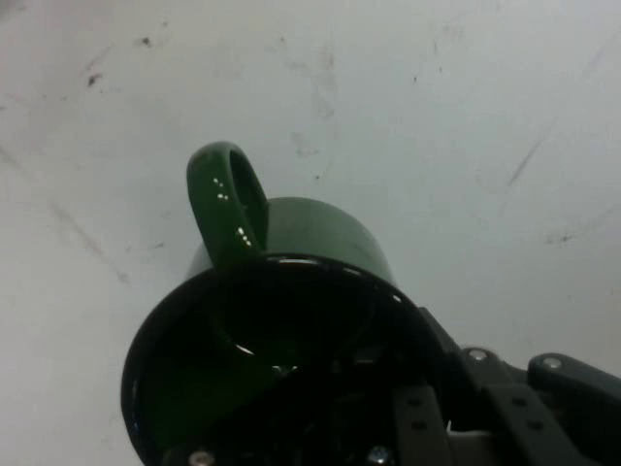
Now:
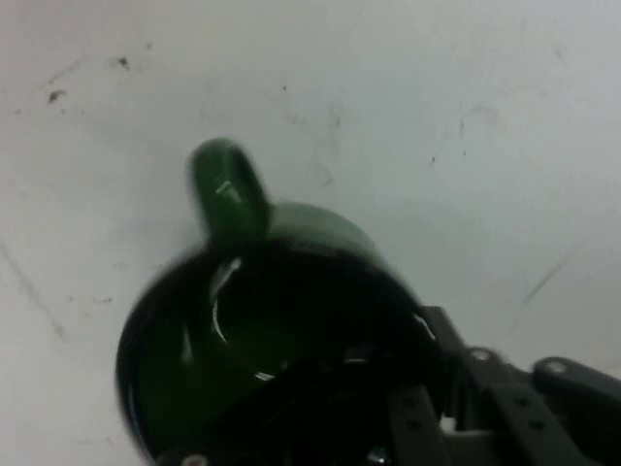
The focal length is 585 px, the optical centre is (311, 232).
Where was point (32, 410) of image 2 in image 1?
[109, 349]
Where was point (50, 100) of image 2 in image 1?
[90, 84]
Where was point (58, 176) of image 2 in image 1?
[105, 146]
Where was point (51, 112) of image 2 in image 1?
[91, 94]
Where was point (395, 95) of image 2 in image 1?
[376, 30]
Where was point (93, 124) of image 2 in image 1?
[128, 98]
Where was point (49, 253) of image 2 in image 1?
[106, 213]
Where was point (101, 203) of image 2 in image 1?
[143, 163]
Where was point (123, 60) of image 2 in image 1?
[146, 40]
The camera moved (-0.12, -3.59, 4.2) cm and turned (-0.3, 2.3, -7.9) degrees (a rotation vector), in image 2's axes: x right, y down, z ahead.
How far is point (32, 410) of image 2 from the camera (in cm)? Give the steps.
In image 1: (109, 349)
Lens distortion: small
With the camera's turn undone = (109, 349) rotated by (0.3, -2.3, 7.9) degrees = (68, 317)
Disparity in y = 317 - 410 = -93 px
Pixels from centre = 317 - 232 = 85 px
Depth = (focal length · move down - pixels from centre · move ahead) / disparity = (585 · (-3.59) - 85 · 4.2) / (-93) = (-2100.15 - 357) / (-93) = -2457.15 / (-93) = 26.4 cm
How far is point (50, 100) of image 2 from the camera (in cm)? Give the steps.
In image 1: (90, 84)
Lens distortion: small
With the camera's turn undone = (90, 84) rotated by (0.3, -2.3, 7.9) degrees = (86, 47)
Disparity in y = 47 - 100 = -53 px
Pixels from centre = 47 - 232 = -185 px
Depth = (focal length · move down - pixels from centre · move ahead) / disparity = (585 · (-3.59) - (-185) · 4.2) / (-53) = (-2100.15 - (-777)) / (-53) = -1323.15 / (-53) = 25.0 cm
